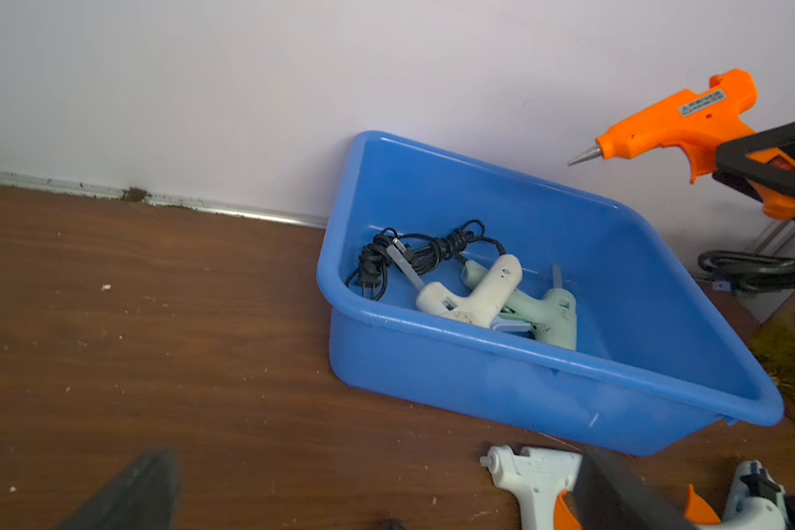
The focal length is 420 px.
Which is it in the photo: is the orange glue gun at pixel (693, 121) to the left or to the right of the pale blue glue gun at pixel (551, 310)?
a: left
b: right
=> b
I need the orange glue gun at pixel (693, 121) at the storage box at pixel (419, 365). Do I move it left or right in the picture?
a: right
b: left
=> b
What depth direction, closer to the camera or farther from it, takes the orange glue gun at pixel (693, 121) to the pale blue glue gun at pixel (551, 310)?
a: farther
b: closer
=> a
